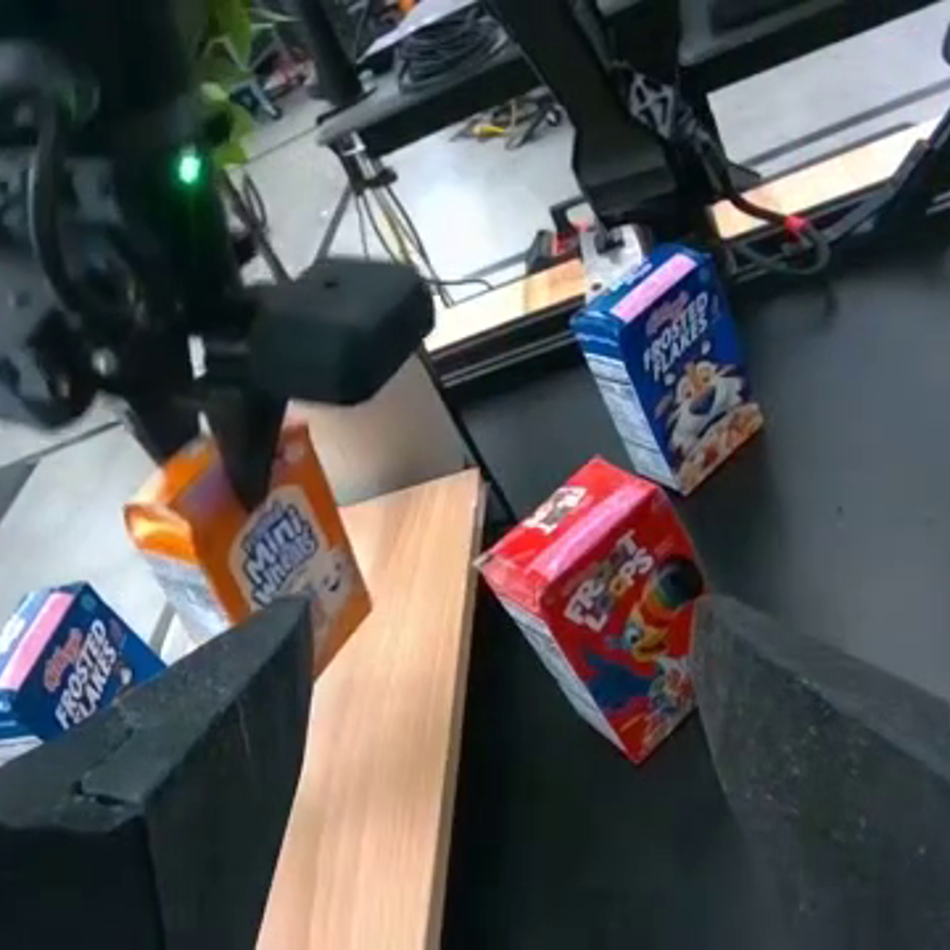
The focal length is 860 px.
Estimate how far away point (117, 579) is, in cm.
257.2
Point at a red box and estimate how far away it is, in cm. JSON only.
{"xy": [592, 571], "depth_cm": 33.8}
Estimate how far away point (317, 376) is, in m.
0.255
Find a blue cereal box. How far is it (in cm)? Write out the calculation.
Pixel: (658, 331)
Opposite edges: (606, 399), (736, 341)
Size in pixels = √((736 - 606)² + (399 - 341)²) = 142 px
Physical size ≈ 8.0 cm
Depth = focal length · physical size / size in pixels = 860 · 8.0 / 142 = 48.5 cm
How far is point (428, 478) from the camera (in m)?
0.577
